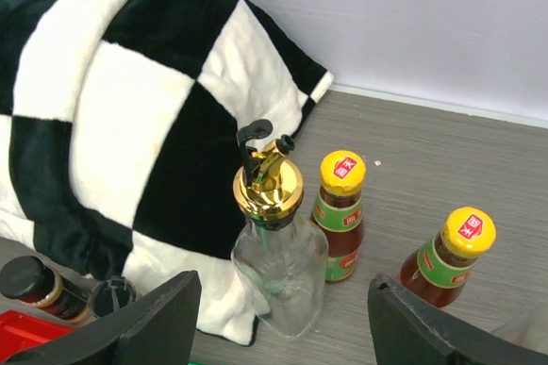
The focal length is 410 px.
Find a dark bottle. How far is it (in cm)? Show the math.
Position in the image: (436, 269)
Endpoints: (429, 239), (472, 268)
Size in the image = sqrt((472 - 429)**2 + (268 - 239)**2) = 52 px
Real size ~ 3.5 cm
Distance from the camera = focal length * real size / size in the image = 410 * 3.5 / 52 = 27.6 cm
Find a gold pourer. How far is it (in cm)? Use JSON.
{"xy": [267, 183], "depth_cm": 19.4}
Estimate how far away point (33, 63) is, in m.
0.347
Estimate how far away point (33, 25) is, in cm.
36.2
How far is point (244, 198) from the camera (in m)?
0.198
